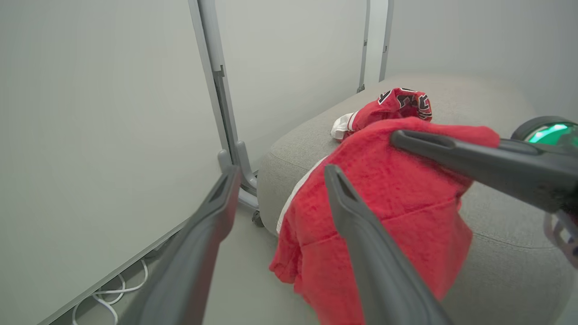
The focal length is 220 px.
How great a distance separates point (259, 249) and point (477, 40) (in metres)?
1.27

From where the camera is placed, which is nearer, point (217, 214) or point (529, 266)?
point (217, 214)

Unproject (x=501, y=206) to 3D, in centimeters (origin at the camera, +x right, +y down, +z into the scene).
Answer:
(29.6, 6.9, 29.8)

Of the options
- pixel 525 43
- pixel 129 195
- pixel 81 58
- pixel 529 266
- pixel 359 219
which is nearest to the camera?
pixel 359 219

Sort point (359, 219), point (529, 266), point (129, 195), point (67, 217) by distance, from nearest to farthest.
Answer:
point (359, 219), point (529, 266), point (67, 217), point (129, 195)

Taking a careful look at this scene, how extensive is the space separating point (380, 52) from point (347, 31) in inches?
10.91

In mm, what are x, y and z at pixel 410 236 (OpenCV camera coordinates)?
(60, 40, 109)

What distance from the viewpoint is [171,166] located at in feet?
2.01

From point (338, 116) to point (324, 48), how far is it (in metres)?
0.59

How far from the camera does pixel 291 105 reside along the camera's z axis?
0.98 metres

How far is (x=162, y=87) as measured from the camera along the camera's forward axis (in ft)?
1.78

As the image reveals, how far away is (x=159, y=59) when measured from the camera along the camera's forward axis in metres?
0.52

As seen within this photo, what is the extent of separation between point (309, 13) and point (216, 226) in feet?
3.31

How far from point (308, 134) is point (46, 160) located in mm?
537

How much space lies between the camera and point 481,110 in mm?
551

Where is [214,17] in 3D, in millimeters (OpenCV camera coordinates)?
(-207, -382, 596)

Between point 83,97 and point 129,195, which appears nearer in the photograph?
point 83,97

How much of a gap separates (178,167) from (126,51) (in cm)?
31.3

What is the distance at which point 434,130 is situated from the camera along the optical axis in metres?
0.12

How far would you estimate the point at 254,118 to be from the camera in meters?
0.82

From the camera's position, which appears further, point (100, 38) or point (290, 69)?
point (290, 69)

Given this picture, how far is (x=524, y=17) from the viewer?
2.685 ft

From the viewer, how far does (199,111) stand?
0.64 meters
